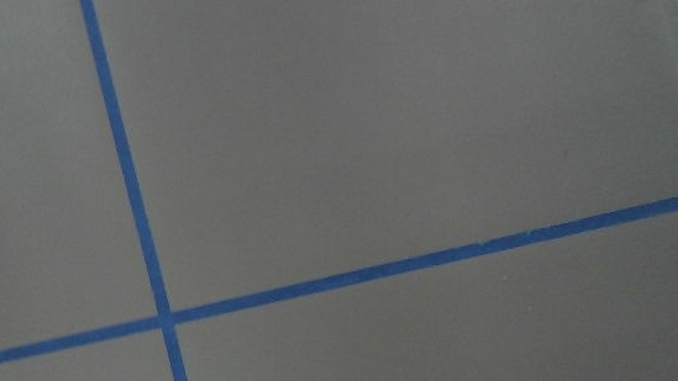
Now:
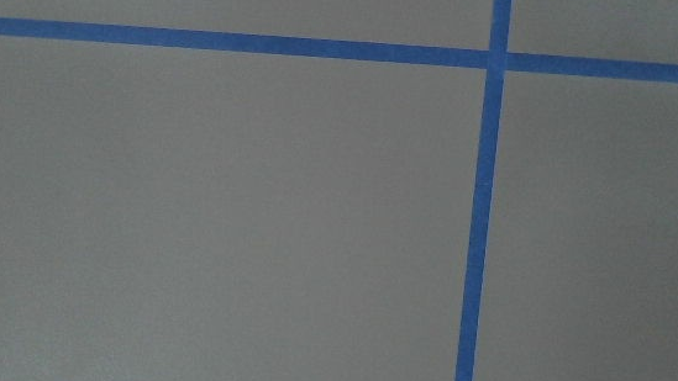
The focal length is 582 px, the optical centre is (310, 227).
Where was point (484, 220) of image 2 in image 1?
out of view
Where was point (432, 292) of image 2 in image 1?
out of view
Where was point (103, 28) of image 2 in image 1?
out of view
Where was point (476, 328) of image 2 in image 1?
out of view
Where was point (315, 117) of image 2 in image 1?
out of view
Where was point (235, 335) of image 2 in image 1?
out of view
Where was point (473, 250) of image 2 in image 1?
out of view
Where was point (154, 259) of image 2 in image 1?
out of view
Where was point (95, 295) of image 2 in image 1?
out of view
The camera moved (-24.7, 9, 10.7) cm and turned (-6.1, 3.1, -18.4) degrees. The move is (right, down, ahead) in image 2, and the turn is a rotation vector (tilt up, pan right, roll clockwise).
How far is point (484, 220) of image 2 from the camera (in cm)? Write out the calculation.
In image 1: out of view, so can't triangulate
Depth ~ 34.3 cm
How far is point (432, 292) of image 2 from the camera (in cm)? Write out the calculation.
In image 1: out of view, so can't triangulate
Depth ~ 34.3 cm
